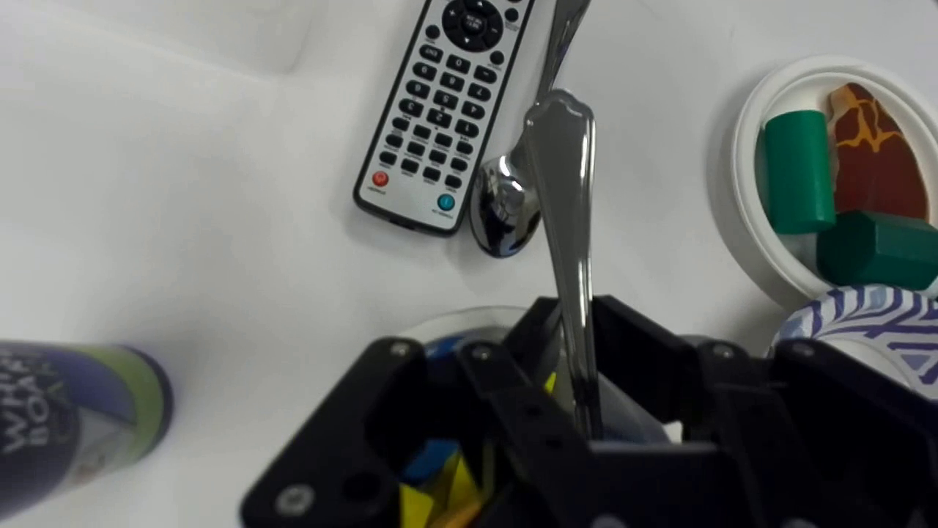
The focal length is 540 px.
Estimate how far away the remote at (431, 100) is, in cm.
24.7
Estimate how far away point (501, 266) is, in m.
0.264
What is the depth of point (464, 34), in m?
0.258
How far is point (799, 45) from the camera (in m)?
0.322
